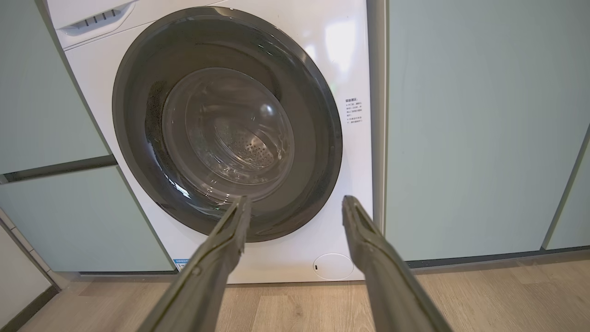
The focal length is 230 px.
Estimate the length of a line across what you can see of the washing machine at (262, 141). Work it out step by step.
Real size ≈ 61.2 cm
Edge pixels: (107, 141), (370, 141)
Apparent size = 370 − 107 = 263 px
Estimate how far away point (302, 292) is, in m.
0.676
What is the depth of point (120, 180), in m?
0.593
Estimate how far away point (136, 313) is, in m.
0.714
